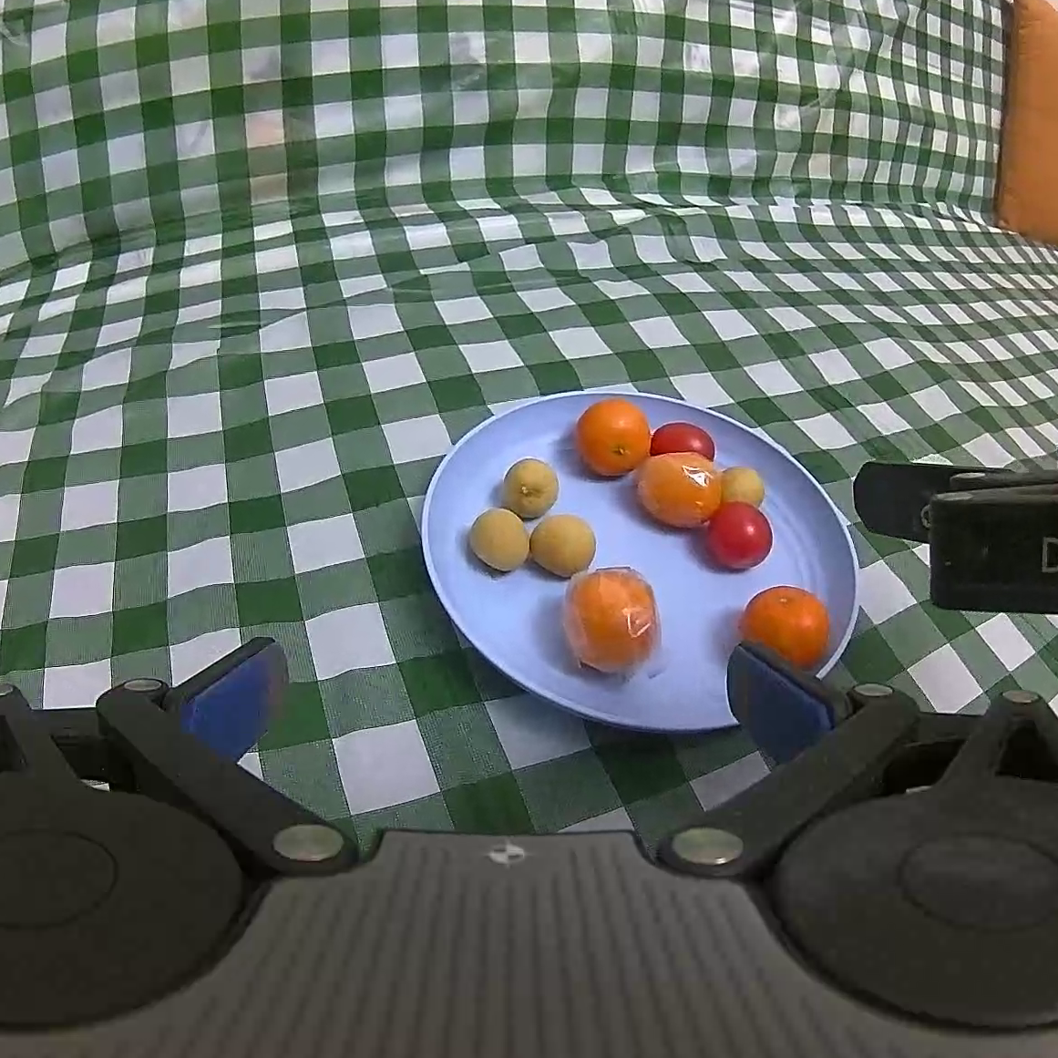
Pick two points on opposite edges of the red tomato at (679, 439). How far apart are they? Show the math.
Actual span: about 3.4 cm
Edges: (651, 438), (714, 441)
Span in pixels = sqrt((714 - 651)^2 + (441 - 438)^2) = 63 px
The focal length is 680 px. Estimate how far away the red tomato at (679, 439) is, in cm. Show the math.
Depth = focal length * actual span / span in pixels = 680 * 3.4 / 63 = 36.7 cm
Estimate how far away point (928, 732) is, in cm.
7.8
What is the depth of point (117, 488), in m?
0.32
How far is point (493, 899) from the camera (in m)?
0.05
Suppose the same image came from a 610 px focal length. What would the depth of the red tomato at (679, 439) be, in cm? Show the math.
Depth = focal length * actual span / span in pixels = 610 * 3.4 / 63 = 32.9 cm
